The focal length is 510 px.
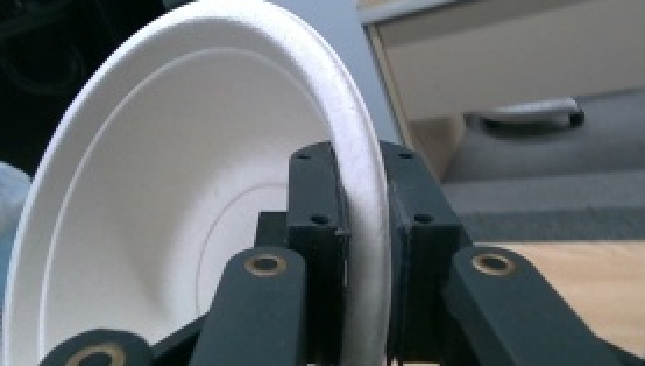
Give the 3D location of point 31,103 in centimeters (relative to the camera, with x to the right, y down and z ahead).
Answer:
(-86.9, -23.6, 146.7)

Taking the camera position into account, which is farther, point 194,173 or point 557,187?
point 557,187

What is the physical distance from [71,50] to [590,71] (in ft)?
5.066

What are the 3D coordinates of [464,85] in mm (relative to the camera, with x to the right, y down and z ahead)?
(429, -297, 1528)

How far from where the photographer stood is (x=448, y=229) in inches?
3.03

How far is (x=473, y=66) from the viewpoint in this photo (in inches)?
58.47

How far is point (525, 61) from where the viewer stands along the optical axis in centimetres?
141.5

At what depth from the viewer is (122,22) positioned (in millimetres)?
1543

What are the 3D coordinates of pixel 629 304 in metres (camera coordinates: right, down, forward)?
(0.242, 0.095, 0.409)

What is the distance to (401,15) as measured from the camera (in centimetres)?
148.7

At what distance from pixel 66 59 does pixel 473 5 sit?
1248 mm

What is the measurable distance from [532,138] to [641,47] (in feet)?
2.315

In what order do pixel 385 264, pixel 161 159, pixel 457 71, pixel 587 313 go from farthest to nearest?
pixel 457 71 > pixel 587 313 > pixel 161 159 > pixel 385 264

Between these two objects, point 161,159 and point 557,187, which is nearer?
point 161,159

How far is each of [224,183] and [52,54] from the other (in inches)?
62.82

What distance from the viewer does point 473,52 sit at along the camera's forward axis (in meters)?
1.461

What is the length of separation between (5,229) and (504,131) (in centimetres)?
204.8

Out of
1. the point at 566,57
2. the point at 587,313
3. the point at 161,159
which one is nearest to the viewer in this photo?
the point at 161,159

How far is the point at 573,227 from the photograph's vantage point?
1.445m

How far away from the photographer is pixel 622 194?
1497 millimetres

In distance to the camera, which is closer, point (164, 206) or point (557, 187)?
point (164, 206)

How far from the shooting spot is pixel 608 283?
1.425ft

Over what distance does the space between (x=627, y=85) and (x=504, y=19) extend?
36.3 centimetres
